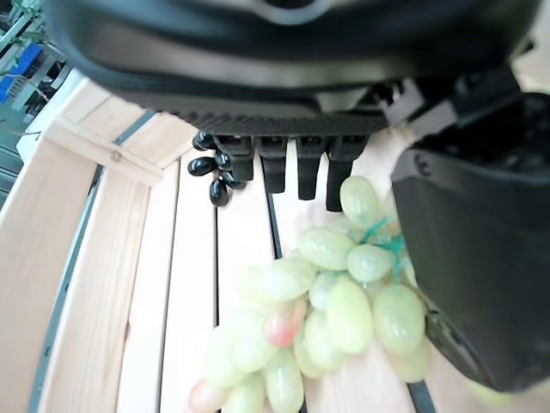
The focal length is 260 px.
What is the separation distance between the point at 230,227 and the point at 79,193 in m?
0.210

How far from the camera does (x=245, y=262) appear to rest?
20.6 centimetres

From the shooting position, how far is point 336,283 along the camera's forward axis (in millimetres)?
131

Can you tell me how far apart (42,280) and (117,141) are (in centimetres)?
16.7

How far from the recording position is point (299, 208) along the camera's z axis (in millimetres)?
197

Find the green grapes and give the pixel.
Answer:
(335,292)

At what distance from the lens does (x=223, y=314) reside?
0.195 m

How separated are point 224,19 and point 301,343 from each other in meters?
0.141

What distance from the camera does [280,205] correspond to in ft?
0.683

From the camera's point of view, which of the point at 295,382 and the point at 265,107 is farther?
the point at 295,382

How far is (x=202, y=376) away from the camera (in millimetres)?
149

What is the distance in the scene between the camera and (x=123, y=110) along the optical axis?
11.44 inches

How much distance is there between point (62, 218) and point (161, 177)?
11.2 cm

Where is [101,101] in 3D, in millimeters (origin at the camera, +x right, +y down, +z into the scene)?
(-199, -123, 281)

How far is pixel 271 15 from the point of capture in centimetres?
4.0

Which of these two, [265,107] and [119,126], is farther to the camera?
[119,126]

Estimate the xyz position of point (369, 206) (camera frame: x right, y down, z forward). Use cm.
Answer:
(4.1, -0.5, 13.0)

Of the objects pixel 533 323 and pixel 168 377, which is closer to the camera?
pixel 533 323
